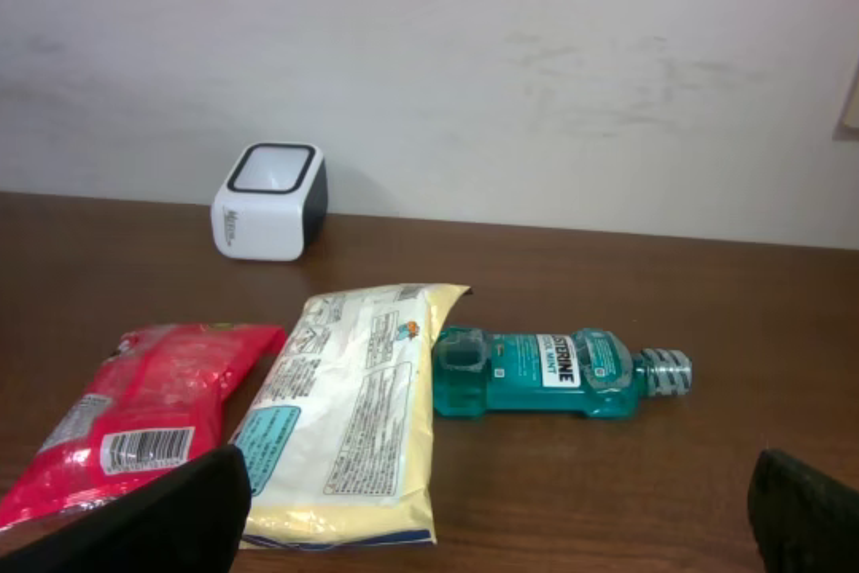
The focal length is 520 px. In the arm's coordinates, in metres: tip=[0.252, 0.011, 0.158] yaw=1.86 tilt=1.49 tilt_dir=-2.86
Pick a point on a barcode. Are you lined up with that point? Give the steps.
Barcode: pixel (145, 451)
Going straight down, the gripper lands: below the image
Gap right in the image ≈ -0.177 m
Gap up in the image ≈ 0.121 m
Image right, in the arm's axes = (cos(yaw), sin(yaw)) = (cos(1.86), sin(1.86)) = (-0.285, 0.958)
Image up, in the arm's axes = (-sin(yaw), cos(yaw)) = (-0.958, -0.285)
Move = gap right × image right + gap up × image up = -0.177 × (-0.285, 0.958) + 0.121 × (-0.958, -0.285) = (-0.065, -0.204) m
Goal = tip + move = (0.252, 0.011) + (-0.065, -0.204) = (0.187, -0.193) m
Distance to move = √((-0.065)² + (-0.204)²) = 0.214 m
Lined up (within 0.02 m)? 0.214 ≥ 0.02, so no
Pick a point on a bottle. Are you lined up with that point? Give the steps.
Bottle: pixel (552, 373)
Going straight down, the gripper lands: below the image
Gap right in the image ≈ 0.041 m
Gap up in the image ≈ 0.198 m
Image right, in the arm's axes = (cos(yaw), sin(yaw)) = (cos(1.86), sin(1.86)) = (-0.285, 0.958)
Image up, in the arm's axes = (-sin(yaw), cos(yaw)) = (-0.958, -0.285)
Move = gap right × image right + gap up × image up = 0.041 × (-0.285, 0.958) + 0.198 × (-0.958, -0.285) = (-0.201, -0.017) m
Goal = tip + move = (0.252, 0.011) + (-0.201, -0.017) = (0.051, -0.006) m
Distance to move = √((-0.201)² + (-0.017)²) = 0.202 m
Lined up (within 0.02 m)? 0.202 ≥ 0.02, so no
